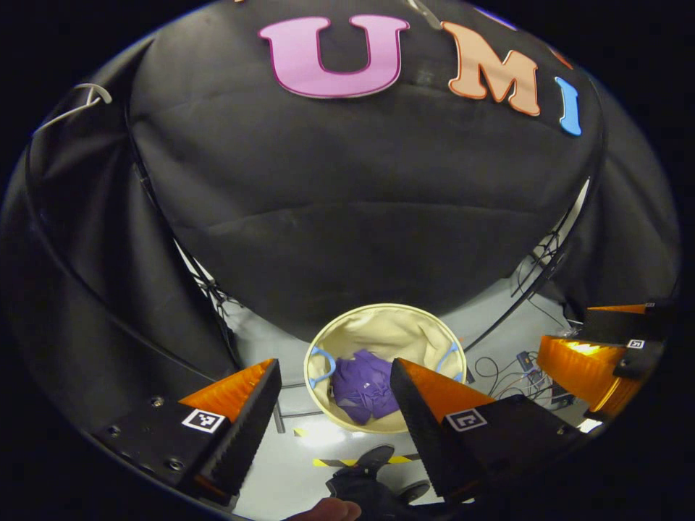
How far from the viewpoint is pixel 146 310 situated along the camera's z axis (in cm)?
40.1

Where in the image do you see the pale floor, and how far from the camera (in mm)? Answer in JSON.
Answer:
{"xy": [279, 340], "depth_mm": 1012}

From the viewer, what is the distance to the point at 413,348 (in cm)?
67.7

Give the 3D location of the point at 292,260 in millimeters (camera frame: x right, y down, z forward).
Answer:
(-148, 1, 613)

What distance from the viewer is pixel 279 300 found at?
733 mm

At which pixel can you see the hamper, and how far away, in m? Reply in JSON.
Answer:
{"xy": [380, 318], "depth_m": 0.594}

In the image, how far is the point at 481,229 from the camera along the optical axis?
1.891 feet

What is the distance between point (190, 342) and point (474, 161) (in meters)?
0.95

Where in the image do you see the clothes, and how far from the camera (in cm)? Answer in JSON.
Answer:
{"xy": [364, 387], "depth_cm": 72.0}

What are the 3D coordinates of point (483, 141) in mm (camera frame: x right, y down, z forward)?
(322, -315, 402)

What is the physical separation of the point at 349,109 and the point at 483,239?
533mm

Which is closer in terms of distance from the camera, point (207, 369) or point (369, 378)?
point (207, 369)

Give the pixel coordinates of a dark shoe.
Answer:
(373, 457)

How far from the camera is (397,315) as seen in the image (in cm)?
59.1

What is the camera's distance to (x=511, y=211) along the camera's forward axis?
52.2 cm

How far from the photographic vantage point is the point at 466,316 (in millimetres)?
996

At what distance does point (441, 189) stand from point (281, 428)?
42.86 inches

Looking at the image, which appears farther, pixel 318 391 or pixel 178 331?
pixel 178 331

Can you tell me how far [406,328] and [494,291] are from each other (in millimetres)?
778

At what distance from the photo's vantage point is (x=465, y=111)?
35.0 centimetres

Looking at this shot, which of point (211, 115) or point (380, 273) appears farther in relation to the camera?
point (380, 273)
